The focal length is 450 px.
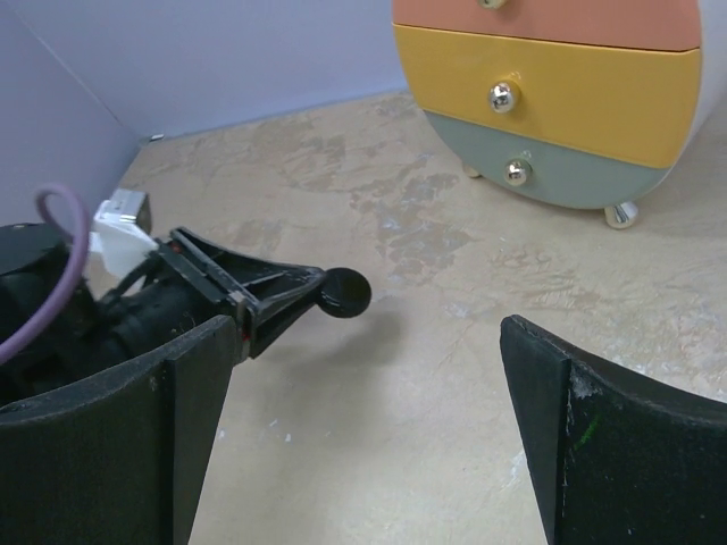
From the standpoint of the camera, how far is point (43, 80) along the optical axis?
27.62 inches

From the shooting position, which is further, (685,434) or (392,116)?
(392,116)

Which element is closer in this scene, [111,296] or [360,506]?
[111,296]

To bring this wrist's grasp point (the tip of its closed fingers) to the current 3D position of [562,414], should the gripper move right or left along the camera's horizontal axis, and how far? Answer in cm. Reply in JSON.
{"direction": "right", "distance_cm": 4.6}

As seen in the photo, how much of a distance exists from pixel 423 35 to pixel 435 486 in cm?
33.6

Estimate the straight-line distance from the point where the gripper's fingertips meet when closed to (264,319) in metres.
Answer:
0.189

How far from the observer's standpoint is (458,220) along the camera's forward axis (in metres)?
0.448

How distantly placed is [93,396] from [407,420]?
30.0 cm

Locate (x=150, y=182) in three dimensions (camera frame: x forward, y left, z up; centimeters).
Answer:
(72.7, 36.2, 15.8)

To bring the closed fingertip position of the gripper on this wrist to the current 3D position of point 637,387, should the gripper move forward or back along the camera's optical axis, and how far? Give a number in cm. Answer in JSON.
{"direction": "back", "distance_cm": 6.4}

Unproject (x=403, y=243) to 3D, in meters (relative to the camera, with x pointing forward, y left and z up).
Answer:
(0.457, -0.033, 0.036)

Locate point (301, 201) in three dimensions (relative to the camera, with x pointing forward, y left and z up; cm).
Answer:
(55.5, 8.6, 9.6)

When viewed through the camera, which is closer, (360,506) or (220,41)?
(360,506)

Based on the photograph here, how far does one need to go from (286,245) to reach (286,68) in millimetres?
304

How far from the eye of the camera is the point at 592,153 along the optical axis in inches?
12.34

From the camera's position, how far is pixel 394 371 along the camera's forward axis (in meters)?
0.382

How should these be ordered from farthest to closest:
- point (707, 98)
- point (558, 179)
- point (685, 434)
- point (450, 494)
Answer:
point (558, 179)
point (450, 494)
point (707, 98)
point (685, 434)

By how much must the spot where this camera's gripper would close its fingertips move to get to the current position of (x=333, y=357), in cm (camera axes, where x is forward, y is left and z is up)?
(26.3, 3.4, -5.7)

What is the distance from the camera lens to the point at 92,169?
2.530 ft

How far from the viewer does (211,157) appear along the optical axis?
0.698 meters

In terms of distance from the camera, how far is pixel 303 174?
1.918ft

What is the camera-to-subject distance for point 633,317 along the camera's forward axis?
13.20 inches

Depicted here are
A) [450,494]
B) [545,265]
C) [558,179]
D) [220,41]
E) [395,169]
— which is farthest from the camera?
[220,41]

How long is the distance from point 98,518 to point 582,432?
0.309 ft

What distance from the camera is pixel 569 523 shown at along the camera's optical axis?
10.0 centimetres

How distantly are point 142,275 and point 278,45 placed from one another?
0.450 m

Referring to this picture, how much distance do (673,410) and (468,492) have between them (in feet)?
0.895
